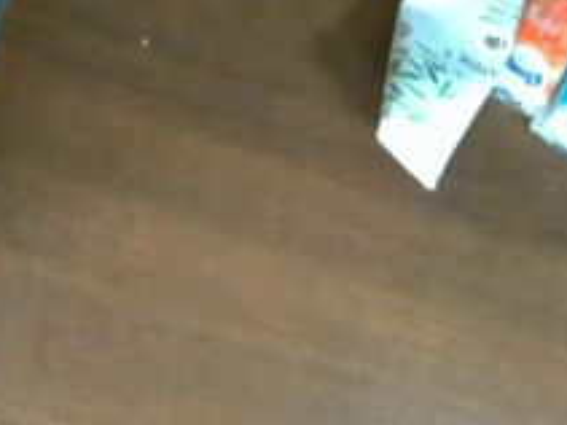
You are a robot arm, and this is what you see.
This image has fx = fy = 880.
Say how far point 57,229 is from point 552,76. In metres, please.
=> Around 0.280 metres, point to point.
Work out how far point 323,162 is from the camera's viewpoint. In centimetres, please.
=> About 48.2 centimetres from the camera.
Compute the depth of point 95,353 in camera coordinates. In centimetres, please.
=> Close to 45.8 centimetres.
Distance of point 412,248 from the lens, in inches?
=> 19.2 inches.
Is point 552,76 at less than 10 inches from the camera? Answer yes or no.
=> no
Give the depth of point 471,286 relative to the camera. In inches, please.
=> About 19.4 inches.
